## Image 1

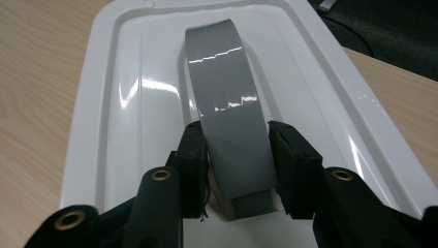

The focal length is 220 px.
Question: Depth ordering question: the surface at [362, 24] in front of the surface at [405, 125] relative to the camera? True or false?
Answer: false

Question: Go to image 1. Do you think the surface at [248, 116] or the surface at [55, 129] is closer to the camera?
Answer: the surface at [248, 116]

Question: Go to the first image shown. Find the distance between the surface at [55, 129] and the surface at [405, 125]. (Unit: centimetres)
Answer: Approximately 43.5 cm.

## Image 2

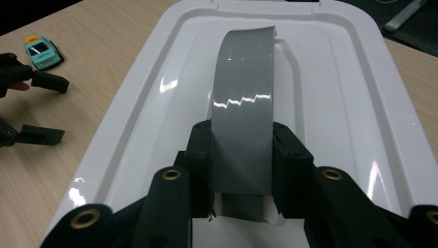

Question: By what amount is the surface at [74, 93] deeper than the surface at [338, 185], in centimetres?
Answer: 26.0 cm farther.

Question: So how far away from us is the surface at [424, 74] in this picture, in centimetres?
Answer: 31.6 cm from the camera.

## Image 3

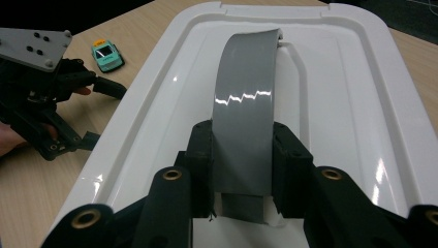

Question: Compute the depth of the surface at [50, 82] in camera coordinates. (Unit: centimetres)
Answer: Roughly 21.7 cm from the viewpoint.

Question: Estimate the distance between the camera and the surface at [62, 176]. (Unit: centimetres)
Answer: Looks like 26.0 cm.

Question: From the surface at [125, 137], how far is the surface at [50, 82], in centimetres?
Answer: The distance is about 10.4 cm.

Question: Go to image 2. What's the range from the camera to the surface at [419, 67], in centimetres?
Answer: Estimated at 32.3 cm.

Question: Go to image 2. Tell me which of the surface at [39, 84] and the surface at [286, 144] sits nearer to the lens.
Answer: the surface at [286, 144]

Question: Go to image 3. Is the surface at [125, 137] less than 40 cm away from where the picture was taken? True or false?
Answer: true

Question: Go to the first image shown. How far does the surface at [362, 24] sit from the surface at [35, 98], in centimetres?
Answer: Approximately 169.4 cm.

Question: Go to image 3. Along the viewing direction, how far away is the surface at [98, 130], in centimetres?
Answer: 29.9 cm, roughly.

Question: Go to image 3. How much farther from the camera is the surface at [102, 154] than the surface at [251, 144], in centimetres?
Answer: The surface at [102, 154] is 8.7 cm farther back.

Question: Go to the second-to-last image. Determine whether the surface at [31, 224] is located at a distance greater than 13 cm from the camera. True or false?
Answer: true

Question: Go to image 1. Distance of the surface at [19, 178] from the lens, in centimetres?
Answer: It's roughly 24.0 cm from the lens.

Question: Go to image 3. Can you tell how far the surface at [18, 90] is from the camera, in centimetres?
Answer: Approximately 21.0 cm.

